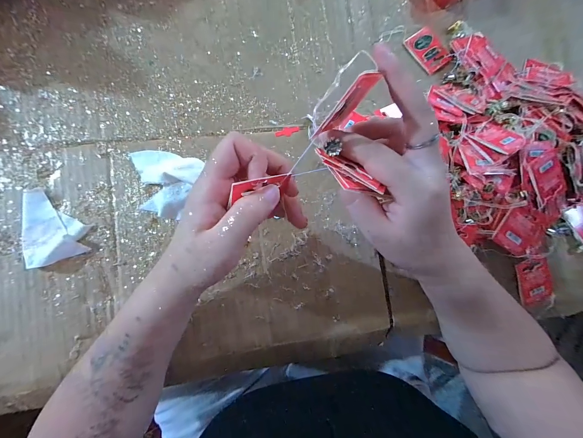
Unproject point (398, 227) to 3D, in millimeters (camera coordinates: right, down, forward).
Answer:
(75, 6, 179)

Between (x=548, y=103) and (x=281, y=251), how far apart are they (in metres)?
0.372

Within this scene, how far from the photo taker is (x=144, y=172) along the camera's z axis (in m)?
0.286

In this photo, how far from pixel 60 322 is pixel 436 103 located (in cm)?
49.8

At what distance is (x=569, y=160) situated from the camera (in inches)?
12.78

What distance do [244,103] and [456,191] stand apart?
11.03 inches

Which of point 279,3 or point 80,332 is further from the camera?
point 279,3

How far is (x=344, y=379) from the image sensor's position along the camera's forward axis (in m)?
0.335

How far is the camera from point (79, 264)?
0.273 metres

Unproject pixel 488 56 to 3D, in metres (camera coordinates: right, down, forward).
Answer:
(0.266, -0.220, 0.344)

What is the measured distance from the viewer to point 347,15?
13.83 inches

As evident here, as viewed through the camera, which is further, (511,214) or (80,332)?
(511,214)

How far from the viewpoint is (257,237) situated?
299mm

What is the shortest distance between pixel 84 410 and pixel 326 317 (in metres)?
0.233

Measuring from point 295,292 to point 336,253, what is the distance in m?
0.068

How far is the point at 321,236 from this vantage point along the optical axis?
310mm

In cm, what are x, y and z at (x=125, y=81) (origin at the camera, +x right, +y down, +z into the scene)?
(-19.7, -16.4, 30.3)

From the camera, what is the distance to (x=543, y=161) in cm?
30.6

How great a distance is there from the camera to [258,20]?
334 mm

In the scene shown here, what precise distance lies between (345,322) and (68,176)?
1.168ft

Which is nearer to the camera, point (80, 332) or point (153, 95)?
point (80, 332)
